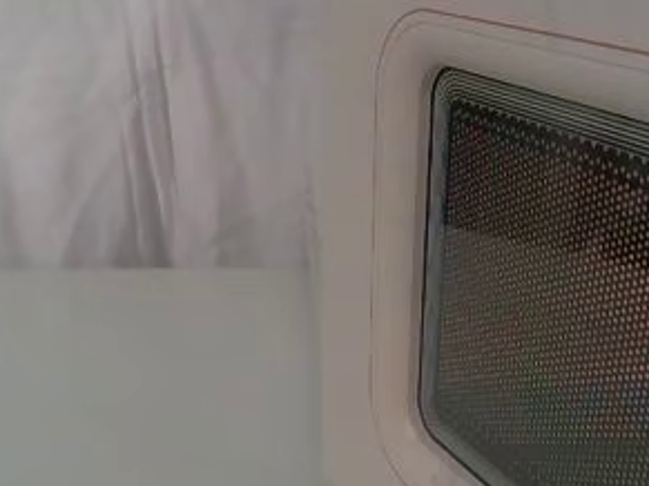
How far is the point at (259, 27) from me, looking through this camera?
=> Estimated at 64.3 cm.
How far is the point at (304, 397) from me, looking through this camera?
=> Estimated at 46.8 cm.
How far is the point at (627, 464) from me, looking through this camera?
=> Estimated at 21.7 cm.
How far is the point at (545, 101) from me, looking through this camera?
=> Estimated at 21.7 cm.
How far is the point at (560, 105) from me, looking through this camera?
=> Estimated at 21.2 cm.
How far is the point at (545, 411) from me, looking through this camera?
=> Estimated at 24.2 cm.
